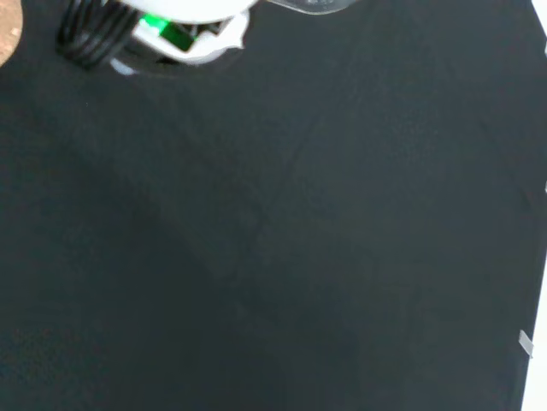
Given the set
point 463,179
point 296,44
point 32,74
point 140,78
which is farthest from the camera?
point 463,179

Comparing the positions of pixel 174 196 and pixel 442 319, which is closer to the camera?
pixel 174 196

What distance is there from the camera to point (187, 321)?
348 millimetres

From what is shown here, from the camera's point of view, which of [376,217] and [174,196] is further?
[376,217]

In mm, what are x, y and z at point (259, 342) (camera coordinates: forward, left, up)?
(391, 12, -102)

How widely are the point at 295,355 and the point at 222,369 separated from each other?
7.3cm

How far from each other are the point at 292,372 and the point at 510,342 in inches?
16.52

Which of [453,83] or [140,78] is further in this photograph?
[453,83]

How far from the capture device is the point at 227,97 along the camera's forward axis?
0.391 meters

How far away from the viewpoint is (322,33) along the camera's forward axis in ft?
1.569

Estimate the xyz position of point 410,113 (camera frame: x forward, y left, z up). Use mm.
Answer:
(575, -148, 102)

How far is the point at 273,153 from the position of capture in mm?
419

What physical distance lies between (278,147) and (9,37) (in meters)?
0.220

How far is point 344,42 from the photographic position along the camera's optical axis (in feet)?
1.641

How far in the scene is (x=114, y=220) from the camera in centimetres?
31.8

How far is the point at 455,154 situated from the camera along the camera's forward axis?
2.106ft

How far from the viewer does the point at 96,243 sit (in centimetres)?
30.9

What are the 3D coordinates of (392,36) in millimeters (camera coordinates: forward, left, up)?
(562, -125, 182)

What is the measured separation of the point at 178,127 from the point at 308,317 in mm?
189

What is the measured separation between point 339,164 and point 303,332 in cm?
15.5

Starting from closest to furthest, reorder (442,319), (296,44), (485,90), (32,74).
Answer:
(32,74), (296,44), (442,319), (485,90)

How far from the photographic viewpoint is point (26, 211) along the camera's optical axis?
0.928 feet

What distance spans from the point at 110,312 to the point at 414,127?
1.300 feet
